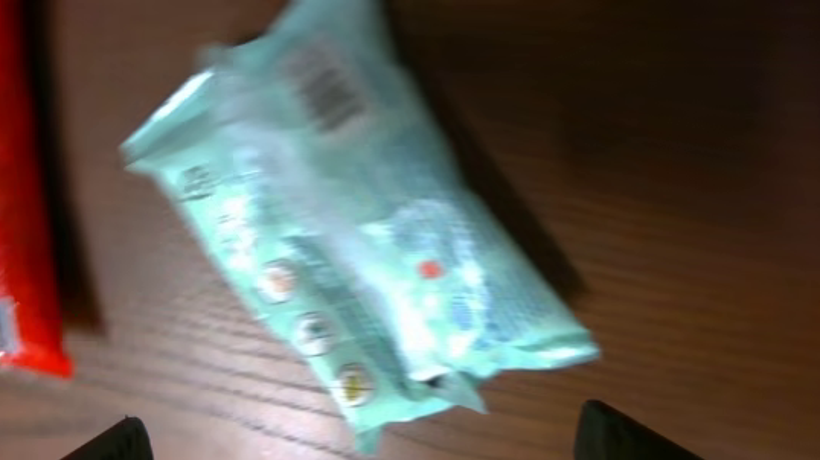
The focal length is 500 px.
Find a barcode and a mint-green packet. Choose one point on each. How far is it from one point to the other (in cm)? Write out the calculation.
Barcode: at (336, 105), depth ≈ 12.7 cm
Mint-green packet: at (291, 151), depth ≈ 13.2 cm
Difference across the image ≈ 1.6 cm
Depth difference = 13.2 − 12.7 = 0.5 cm
Distance = √(difference across the image² + depth difference²) = √(1.6² + 0.5²) = 1.7 cm
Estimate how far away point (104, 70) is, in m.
0.150
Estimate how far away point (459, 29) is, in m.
0.141
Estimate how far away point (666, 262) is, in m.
0.156
